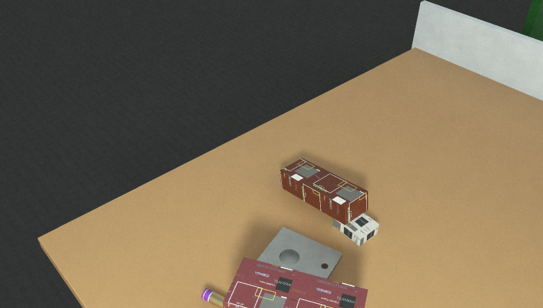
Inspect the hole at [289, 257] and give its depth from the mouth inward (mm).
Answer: 9
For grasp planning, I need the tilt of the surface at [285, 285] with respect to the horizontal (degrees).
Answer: 0
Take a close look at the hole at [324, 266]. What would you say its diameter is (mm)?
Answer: 12
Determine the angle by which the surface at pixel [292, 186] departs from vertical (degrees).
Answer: 0
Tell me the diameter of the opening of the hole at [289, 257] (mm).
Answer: 36
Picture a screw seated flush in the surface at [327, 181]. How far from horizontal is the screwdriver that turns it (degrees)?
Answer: 79
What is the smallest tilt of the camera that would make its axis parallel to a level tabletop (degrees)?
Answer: 39
